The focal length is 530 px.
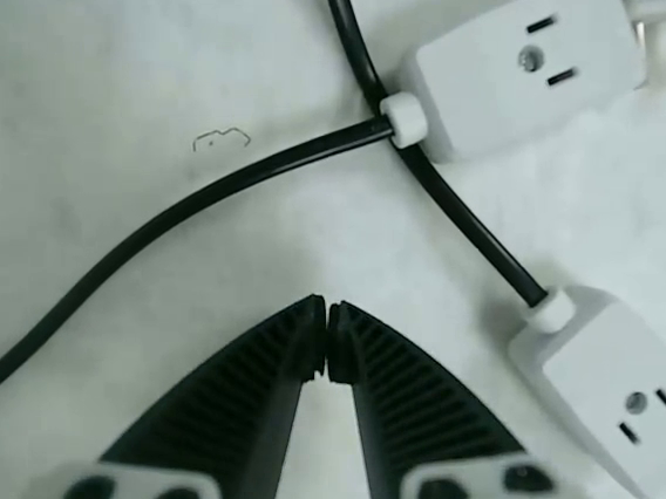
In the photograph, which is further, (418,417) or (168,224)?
(168,224)

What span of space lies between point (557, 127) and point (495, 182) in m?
0.022

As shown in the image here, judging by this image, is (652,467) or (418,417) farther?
(652,467)

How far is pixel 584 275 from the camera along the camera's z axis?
145mm

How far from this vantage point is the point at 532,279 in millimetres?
131

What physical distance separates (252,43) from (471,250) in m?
0.077

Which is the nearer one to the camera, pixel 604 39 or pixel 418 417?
pixel 418 417

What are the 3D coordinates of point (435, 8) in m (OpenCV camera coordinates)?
(0.026, -0.061, 0.133)

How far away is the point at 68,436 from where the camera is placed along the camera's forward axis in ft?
0.461

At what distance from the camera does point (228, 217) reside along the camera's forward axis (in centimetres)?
13.6

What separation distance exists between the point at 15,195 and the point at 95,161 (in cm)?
2.1

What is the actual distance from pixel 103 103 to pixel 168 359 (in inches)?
2.60

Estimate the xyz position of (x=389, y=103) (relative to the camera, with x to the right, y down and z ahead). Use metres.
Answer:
(0.013, -0.033, 0.120)

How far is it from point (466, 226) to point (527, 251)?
2.3 cm

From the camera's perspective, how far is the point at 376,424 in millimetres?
90

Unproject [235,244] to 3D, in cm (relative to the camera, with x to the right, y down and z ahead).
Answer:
(-2.5, -0.1, 13.7)

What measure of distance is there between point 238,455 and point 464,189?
0.089 m

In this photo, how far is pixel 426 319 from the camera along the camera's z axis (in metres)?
0.142

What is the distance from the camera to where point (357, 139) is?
12.2 centimetres

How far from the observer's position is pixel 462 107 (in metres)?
0.117

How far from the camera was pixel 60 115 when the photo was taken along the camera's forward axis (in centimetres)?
13.1
